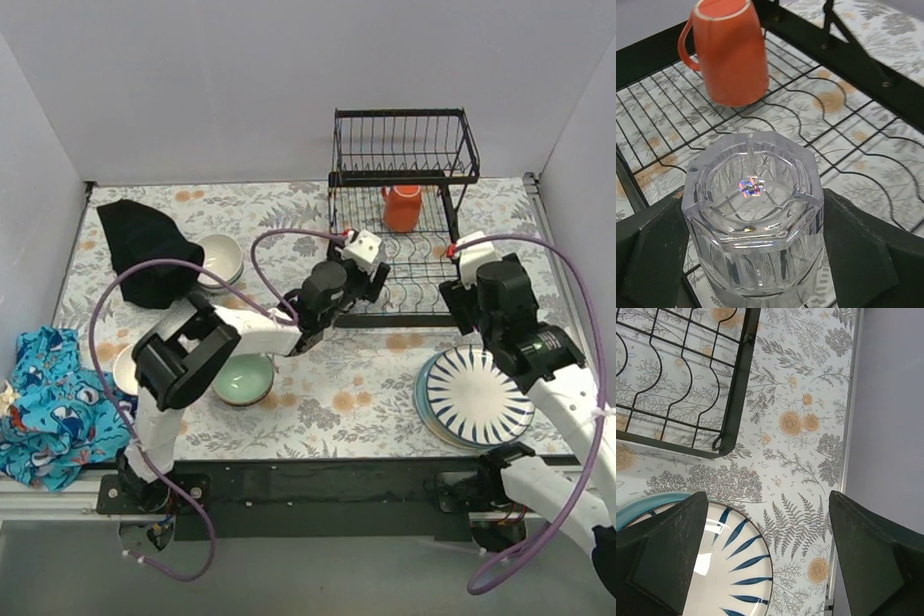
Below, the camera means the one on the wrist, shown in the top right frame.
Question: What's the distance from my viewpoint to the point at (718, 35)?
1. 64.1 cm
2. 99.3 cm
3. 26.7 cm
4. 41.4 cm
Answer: 3. 26.7 cm

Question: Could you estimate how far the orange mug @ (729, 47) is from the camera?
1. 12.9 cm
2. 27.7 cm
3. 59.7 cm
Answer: 2. 27.7 cm

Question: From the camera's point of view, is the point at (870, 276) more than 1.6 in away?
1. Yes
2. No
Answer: 1. Yes

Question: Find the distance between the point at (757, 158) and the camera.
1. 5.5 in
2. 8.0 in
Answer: 1. 5.5 in

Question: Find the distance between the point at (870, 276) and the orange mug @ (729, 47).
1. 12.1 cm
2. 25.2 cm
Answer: 2. 25.2 cm

